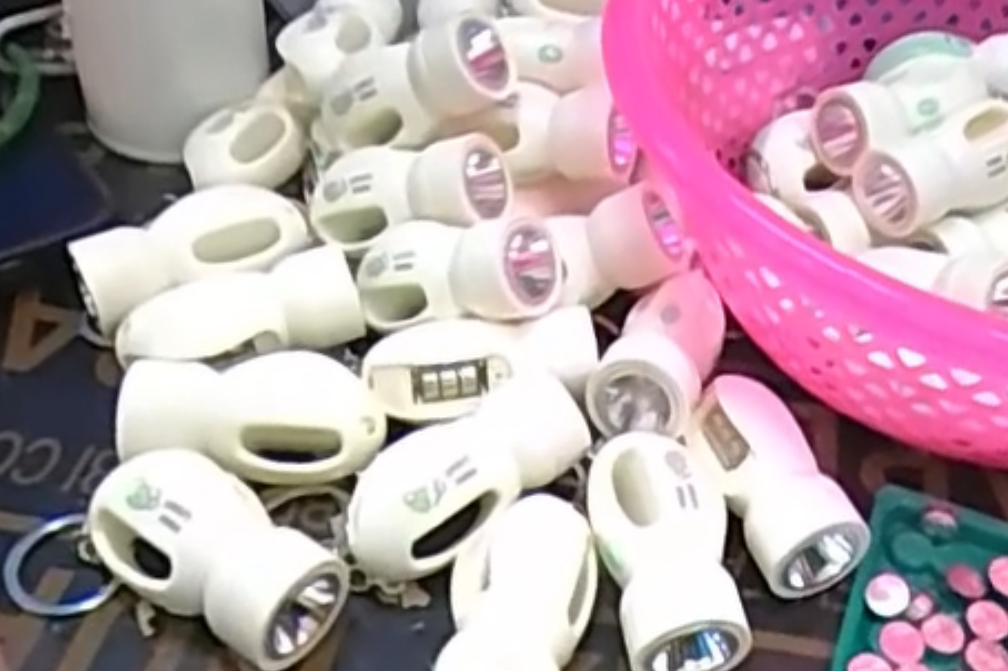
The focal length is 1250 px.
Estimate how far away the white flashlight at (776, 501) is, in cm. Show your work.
Edges: (707, 386), (838, 582)
Physical span: about 6.6 cm
Span in pixels = sqrt((838 - 707)^2 + (582 - 386)^2) = 236 px
Depth = focal length * physical span / span in pixels = 1250 * 6.6 / 236 = 35.0 cm
